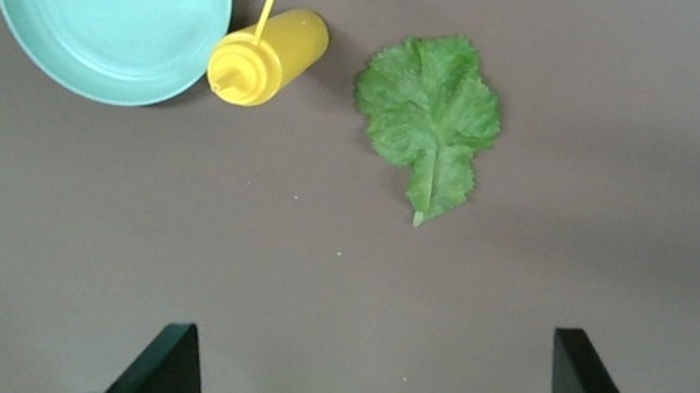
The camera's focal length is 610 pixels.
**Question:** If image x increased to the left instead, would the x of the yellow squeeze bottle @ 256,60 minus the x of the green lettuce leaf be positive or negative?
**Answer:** positive

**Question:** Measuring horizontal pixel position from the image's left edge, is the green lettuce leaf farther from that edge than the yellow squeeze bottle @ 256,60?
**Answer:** yes

